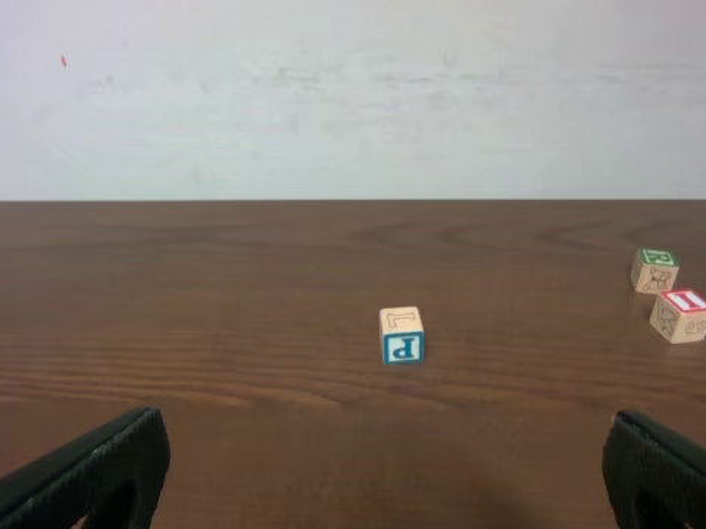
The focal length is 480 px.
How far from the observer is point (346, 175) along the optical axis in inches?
25.05

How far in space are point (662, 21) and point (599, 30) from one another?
7.0 centimetres

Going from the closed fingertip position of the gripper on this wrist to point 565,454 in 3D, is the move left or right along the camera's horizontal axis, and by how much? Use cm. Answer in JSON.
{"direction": "right", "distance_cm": 12.4}

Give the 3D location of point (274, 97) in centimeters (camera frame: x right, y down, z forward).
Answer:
(-9.7, -20.7, 59.9)

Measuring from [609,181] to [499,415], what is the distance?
1.430ft

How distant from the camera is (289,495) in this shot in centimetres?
27.1

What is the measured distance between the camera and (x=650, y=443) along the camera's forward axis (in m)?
0.077

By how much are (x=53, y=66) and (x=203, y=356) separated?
0.464 metres

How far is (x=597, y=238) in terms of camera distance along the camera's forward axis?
19.86 inches

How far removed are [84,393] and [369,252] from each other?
28.0 cm

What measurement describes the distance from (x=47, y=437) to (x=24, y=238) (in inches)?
13.53

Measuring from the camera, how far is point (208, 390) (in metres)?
0.346

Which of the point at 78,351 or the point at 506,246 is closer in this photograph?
the point at 78,351

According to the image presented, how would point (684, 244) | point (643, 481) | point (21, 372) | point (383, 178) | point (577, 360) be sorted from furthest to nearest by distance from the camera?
point (383, 178)
point (684, 244)
point (21, 372)
point (577, 360)
point (643, 481)

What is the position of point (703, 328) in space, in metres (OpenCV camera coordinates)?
(0.271, 0.050, 0.351)

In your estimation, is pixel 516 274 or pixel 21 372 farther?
pixel 516 274

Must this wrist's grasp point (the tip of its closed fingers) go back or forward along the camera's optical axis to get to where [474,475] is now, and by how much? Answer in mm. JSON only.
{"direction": "forward", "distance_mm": 178}

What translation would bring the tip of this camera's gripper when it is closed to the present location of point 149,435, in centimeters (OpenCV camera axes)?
(-4.3, -0.2, -0.3)

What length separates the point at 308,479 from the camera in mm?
278

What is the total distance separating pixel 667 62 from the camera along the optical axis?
53.5 cm

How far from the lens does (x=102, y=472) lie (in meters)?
0.077

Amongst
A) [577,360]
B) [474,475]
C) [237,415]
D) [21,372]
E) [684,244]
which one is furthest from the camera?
[684,244]

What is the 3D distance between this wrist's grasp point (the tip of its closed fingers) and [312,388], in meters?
0.253

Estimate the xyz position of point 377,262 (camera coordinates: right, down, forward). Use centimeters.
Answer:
(2.5, -0.2, 48.5)

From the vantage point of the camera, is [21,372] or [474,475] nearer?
[474,475]

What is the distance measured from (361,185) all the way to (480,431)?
1.339 feet

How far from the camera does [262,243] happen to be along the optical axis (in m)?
0.536
